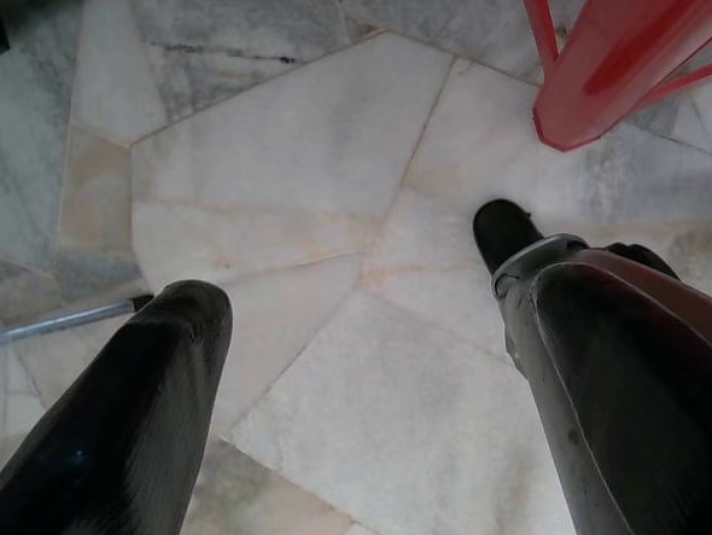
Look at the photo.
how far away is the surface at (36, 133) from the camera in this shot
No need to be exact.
Looks like 75 cm.
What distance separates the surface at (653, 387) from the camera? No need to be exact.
It's roughly 7 cm from the lens.
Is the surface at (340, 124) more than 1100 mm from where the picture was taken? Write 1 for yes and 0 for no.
0
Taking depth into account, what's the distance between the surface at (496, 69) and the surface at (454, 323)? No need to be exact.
~32 cm
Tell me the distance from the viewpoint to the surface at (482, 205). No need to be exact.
Close to 61 cm.
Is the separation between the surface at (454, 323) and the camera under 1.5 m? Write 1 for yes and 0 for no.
1
